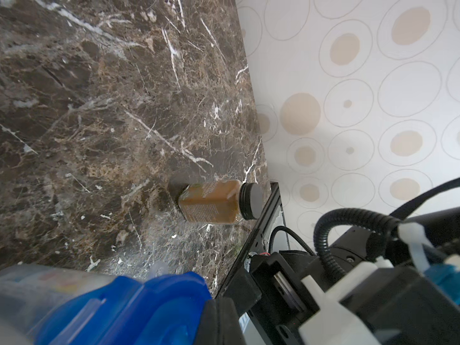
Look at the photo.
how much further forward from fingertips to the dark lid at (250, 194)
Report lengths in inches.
That'd be 6.0 inches.
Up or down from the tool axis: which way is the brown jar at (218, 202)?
The gripper should go down.
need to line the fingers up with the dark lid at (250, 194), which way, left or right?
Easy: right.
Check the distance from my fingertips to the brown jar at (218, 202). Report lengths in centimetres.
The gap is 16.8 centimetres.
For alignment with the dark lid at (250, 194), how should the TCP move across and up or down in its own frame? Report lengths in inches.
Go 1.5 inches to the right and 1.0 inches down.
